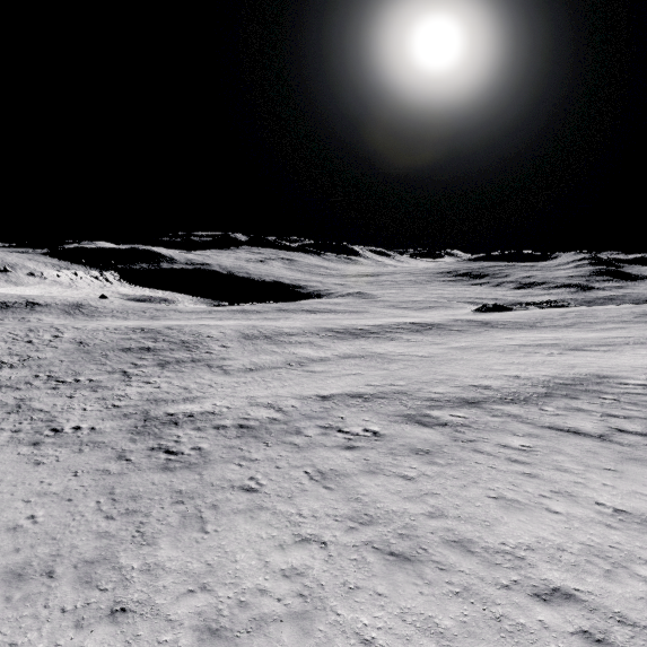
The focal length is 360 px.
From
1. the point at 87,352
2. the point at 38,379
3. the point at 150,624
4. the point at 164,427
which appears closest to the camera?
the point at 150,624

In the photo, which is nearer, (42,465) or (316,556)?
(316,556)

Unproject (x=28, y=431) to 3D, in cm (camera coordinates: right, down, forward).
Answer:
(-1586, 593, 1996)

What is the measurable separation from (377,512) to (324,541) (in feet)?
6.13

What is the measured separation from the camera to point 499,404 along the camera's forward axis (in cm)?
1832

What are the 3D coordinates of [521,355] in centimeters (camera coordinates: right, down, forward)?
(1740, 289, 3096)

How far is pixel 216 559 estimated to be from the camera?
8.86m

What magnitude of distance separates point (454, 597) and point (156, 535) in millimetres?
7897

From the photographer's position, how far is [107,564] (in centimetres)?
909

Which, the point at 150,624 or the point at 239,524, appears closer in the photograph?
the point at 150,624

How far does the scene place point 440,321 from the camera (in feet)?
191

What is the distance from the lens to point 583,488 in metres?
10.6

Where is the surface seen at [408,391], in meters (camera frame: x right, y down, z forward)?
(5.26, 4.26, 21.94)

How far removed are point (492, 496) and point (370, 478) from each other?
12.5ft

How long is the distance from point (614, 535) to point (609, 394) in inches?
521

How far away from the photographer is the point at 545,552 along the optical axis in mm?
8114

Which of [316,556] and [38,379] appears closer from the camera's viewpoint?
[316,556]

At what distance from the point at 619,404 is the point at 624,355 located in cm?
1408

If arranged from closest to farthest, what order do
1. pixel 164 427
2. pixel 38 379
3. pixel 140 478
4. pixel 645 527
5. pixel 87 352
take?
pixel 645 527 < pixel 140 478 < pixel 164 427 < pixel 38 379 < pixel 87 352

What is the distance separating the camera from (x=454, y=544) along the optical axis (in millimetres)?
8616

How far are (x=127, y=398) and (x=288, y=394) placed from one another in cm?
1139

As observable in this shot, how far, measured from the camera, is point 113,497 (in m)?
12.4

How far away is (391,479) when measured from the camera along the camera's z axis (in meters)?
11.9
